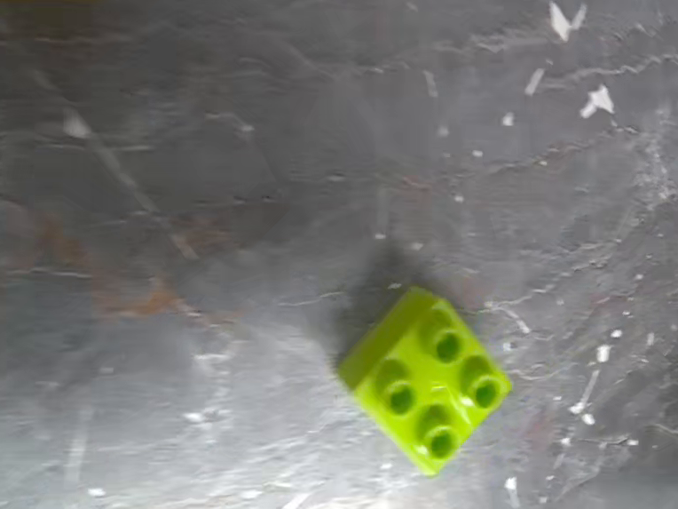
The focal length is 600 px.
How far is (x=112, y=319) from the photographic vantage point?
0.144 metres

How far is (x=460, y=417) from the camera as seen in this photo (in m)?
0.146

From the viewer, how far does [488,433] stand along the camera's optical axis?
17.2 cm

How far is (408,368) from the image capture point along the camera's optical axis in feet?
0.462

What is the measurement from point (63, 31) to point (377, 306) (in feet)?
0.302

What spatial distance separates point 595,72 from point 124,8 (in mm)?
125

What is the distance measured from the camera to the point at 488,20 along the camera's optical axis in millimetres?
160

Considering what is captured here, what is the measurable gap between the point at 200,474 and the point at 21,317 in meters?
0.053

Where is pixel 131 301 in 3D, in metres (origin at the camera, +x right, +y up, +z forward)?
(-0.047, -0.011, 0.145)

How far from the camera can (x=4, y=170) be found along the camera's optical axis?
0.136 meters

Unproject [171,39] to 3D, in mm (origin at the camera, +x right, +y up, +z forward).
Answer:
(-36, 45, 142)

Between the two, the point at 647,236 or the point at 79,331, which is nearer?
the point at 79,331

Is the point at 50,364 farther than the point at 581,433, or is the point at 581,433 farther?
the point at 581,433

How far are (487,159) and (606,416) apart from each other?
8.8 cm

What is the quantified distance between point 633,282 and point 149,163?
0.143 metres

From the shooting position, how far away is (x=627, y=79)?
0.565 ft

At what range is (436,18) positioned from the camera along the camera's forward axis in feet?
0.514

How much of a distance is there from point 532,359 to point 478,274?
0.103ft

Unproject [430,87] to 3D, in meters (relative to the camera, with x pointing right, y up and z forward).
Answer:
(0.025, 0.041, 0.158)

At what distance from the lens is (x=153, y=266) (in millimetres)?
145

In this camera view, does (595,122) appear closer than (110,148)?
No
